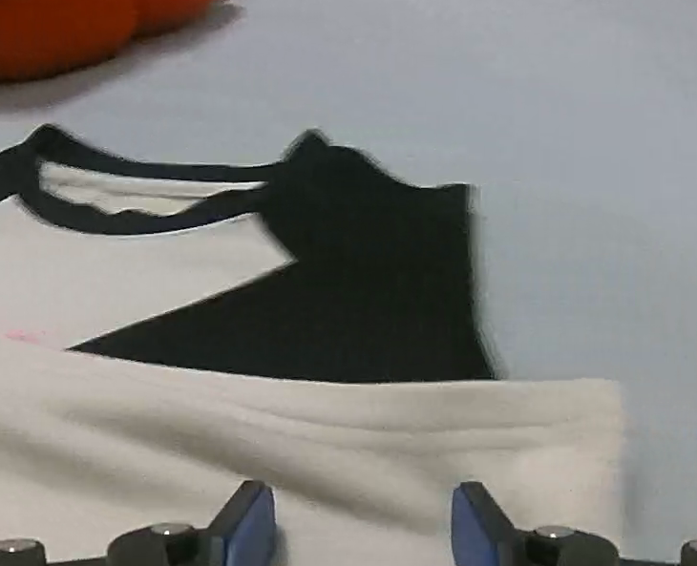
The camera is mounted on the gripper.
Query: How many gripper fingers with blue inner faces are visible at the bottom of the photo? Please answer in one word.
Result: Two
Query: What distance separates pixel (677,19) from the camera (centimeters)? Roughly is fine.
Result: 56 cm
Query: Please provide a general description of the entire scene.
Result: A cream and black garment with a black neckline lies on a pale, bluish-grey surface, with its lower part covered by cream fabric. Part of a rounded orange object is visible in the upper left corner. The tips of a gripper appear along the bottom edge.
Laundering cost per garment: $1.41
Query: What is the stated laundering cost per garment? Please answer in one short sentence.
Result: The stated laundering cost is $1.41 per garment.
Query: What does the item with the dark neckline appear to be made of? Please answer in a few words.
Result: Soft woven or knitted fabric
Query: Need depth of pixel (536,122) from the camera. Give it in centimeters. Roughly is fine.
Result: 36 cm
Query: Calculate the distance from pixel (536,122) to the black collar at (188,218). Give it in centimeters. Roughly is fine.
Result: 19 cm
